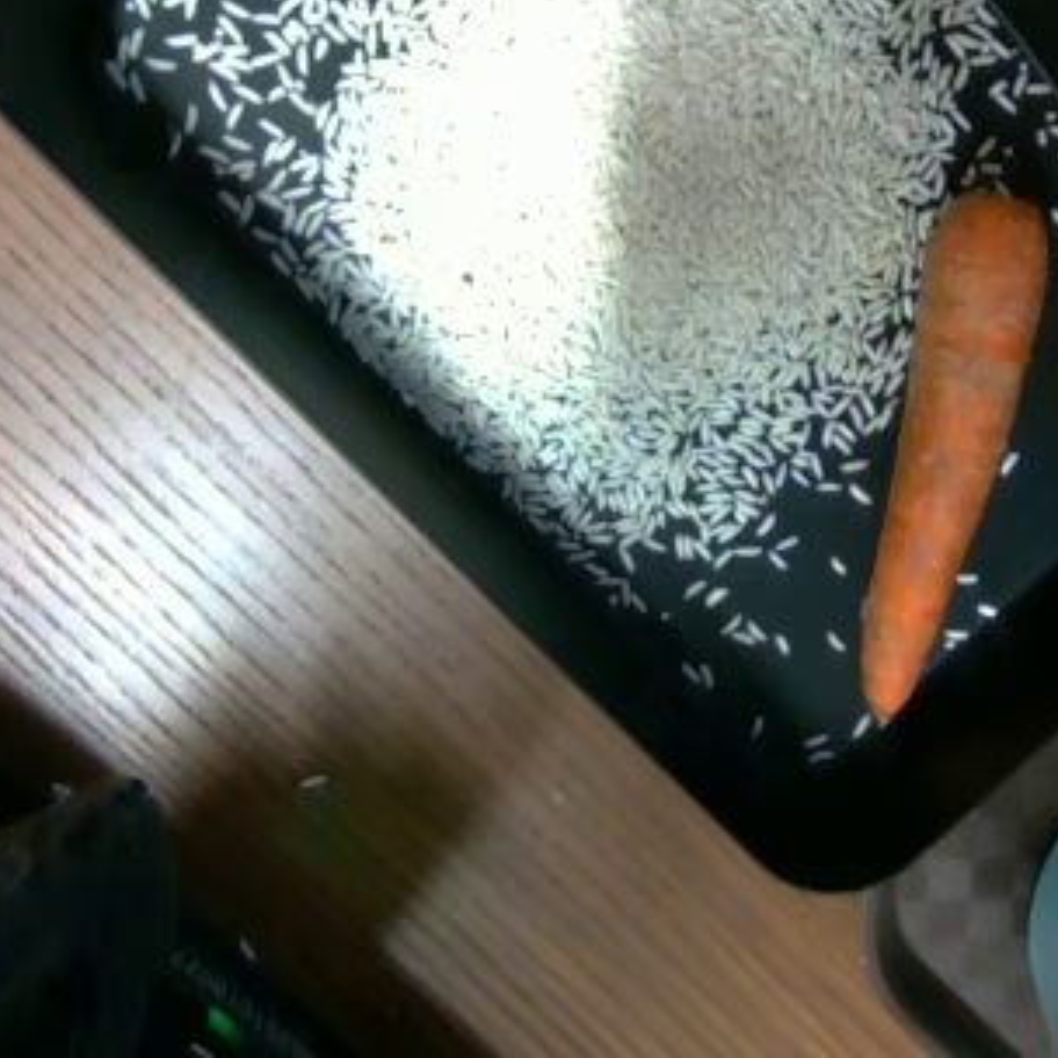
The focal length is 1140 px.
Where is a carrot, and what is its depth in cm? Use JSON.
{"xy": [972, 325], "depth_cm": 25.4}
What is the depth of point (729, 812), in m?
0.265
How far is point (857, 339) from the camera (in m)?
0.277
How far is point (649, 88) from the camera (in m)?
0.259
